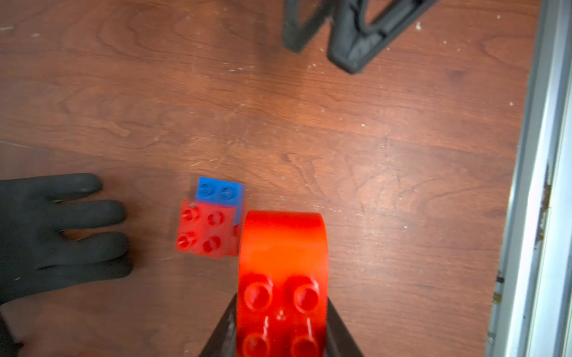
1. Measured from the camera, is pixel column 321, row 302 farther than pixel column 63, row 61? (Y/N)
N
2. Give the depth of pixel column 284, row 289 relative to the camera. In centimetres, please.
7.3
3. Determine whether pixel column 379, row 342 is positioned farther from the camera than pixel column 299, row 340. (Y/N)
Y
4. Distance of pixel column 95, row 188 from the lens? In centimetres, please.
18.3
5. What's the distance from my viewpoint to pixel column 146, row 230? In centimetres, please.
19.5
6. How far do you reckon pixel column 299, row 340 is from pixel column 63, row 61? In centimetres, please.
31.1
